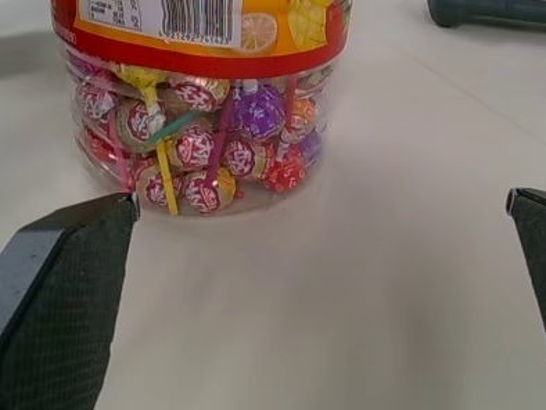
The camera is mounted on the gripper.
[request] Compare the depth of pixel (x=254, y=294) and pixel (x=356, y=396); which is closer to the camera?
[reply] Pixel (x=356, y=396).
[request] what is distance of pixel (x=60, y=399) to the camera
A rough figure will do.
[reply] Approx. 7 cm.
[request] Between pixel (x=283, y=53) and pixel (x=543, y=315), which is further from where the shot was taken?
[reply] Pixel (x=283, y=53).
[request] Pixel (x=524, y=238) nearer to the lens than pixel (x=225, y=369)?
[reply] Yes.
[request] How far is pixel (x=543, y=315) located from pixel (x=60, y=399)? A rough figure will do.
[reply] Approx. 7 cm.
